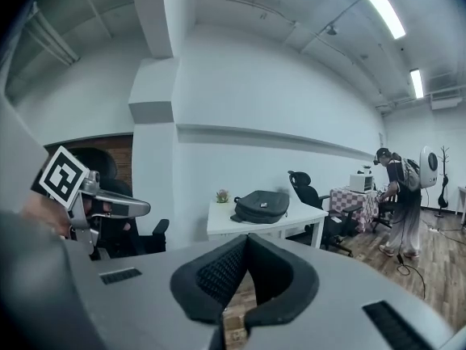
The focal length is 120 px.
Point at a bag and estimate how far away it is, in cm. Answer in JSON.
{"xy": [262, 203], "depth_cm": 85.0}
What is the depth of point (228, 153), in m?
1.298
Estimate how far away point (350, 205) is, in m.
1.499
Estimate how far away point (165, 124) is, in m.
0.919
